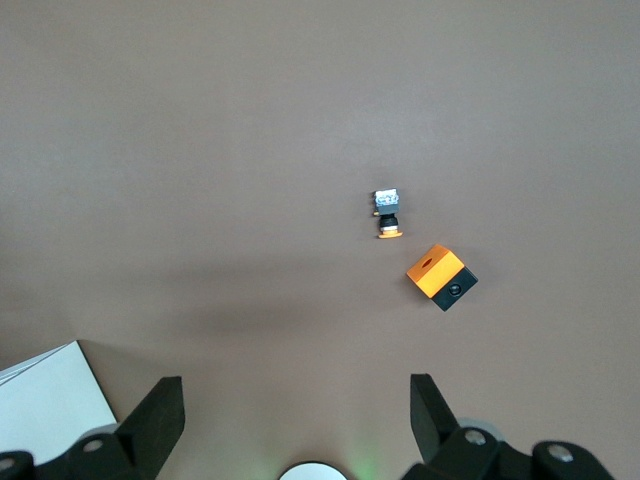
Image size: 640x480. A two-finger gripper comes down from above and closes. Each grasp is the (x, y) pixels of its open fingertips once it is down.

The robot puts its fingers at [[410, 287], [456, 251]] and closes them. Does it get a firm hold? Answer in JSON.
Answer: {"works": true}

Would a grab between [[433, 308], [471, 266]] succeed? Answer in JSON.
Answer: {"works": true}

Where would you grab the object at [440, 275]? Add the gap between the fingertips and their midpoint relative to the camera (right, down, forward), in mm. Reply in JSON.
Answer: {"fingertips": [[422, 296], [462, 259]], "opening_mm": 85, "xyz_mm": [187, 57, 604]}

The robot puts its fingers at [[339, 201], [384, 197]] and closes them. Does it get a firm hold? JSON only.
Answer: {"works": false, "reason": "finger_hits_object"}

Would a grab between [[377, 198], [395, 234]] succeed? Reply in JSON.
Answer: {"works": false, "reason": "finger_hits_object"}

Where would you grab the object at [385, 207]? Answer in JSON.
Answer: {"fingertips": [[370, 214], [401, 211]]}

